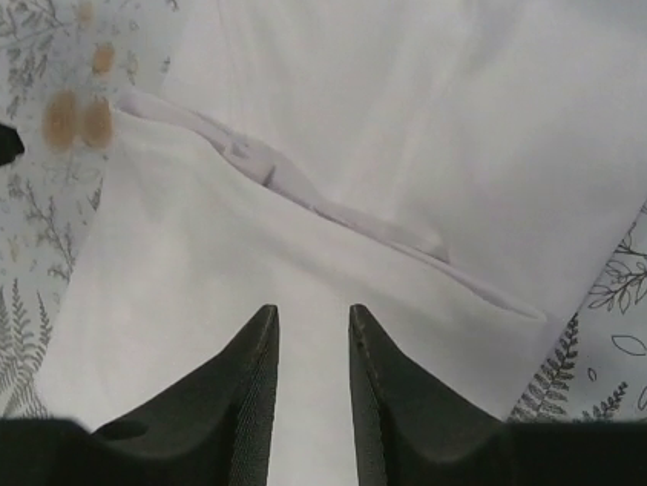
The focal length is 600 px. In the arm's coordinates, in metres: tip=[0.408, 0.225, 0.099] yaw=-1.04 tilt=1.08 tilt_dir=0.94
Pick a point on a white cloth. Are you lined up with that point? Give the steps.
White cloth: pixel (468, 75)
Spot straight below the gripper: (460, 306)
Offset right in the image ~ 0.005 m
Offset up in the image ~ 0.085 m
Image right, in the arm's axes = (cos(yaw), sin(yaw)) = (cos(-1.04), sin(-1.04)) = (0.506, -0.862)
Image up, in the arm's axes = (-sin(yaw), cos(yaw)) = (0.862, 0.506)
Move = offset right * image right + offset up * image up = 0.005 * (0.506, -0.862) + 0.085 * (0.862, 0.506) = (0.076, 0.039) m
Goal = tip + move = (0.408, 0.225) + (0.076, 0.039) = (0.484, 0.264) m
Length of the move = sqrt(0.076**2 + 0.039**2) = 0.085 m
Lined up (within 0.02 m)? 0.085 >= 0.02, so no
